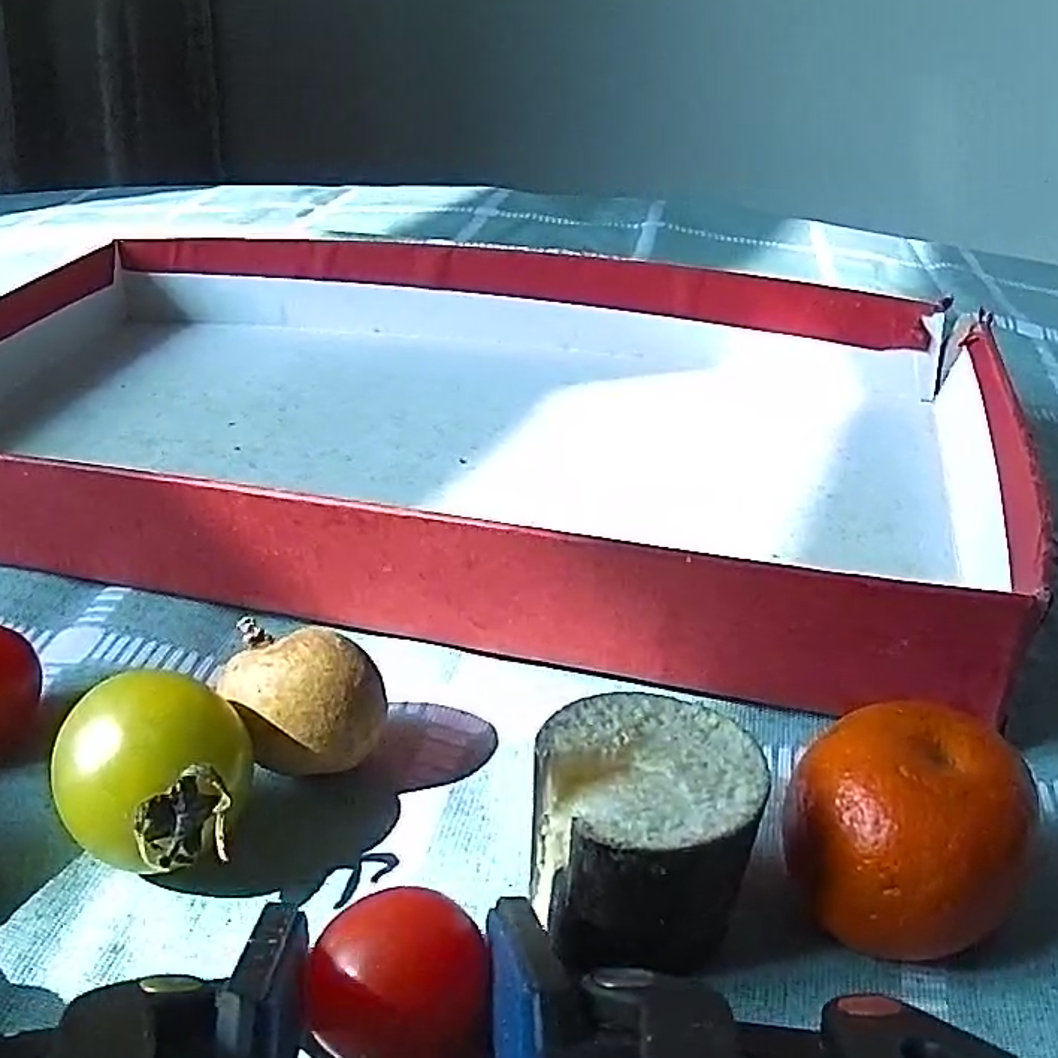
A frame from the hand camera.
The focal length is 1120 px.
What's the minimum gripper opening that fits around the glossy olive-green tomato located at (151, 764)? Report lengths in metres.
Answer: 0.033
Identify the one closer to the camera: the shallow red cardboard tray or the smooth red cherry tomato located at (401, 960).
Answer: smooth red cherry tomato
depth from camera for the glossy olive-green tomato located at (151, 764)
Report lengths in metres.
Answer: 0.173
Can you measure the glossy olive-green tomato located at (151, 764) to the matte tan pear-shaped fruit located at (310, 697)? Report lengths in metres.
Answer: 0.032
